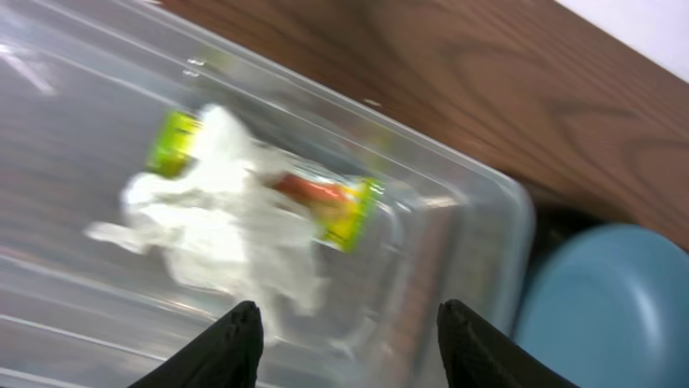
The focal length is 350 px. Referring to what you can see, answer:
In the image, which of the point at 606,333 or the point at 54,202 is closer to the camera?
the point at 54,202

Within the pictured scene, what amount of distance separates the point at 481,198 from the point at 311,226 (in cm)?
14.7

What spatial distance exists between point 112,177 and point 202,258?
79 millimetres

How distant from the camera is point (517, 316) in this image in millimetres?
278

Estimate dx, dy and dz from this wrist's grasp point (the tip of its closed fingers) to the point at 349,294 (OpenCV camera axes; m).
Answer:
(0.002, 0.035, 0.146)

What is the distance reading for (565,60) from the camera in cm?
32.1

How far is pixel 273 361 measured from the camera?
22.5 cm

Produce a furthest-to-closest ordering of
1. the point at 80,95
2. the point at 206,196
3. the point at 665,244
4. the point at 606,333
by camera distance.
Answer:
the point at 606,333 > the point at 665,244 > the point at 80,95 > the point at 206,196

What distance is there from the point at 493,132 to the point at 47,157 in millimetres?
310

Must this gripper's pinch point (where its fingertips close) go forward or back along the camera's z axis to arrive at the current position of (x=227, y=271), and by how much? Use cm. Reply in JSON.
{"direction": "forward", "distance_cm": 9.4}

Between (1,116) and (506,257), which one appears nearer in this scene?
(1,116)

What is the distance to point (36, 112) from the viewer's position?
20.0 centimetres

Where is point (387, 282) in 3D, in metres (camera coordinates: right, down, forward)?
(0.028, 0.063, 0.250)

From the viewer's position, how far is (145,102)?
21.7 centimetres

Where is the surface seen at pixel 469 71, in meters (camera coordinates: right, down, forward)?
(0.102, -0.102, 0.290)

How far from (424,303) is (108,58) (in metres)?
0.265

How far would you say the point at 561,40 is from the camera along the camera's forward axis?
12.64 inches

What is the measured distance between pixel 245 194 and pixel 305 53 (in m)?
0.122

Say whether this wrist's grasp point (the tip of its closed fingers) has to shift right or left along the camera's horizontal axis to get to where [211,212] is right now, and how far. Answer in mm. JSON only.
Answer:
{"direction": "left", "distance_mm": 71}

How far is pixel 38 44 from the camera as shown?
20.3 cm

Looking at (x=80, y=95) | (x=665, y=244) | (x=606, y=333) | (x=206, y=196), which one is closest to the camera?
(x=206, y=196)

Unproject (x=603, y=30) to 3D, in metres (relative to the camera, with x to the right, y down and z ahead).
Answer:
(0.249, -0.160, 0.337)

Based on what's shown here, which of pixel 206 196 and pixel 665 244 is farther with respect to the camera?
pixel 665 244

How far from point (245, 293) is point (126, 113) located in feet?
0.436

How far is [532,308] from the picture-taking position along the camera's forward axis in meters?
0.282

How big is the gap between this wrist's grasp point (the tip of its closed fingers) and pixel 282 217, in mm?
109

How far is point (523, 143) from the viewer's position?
0.298 meters
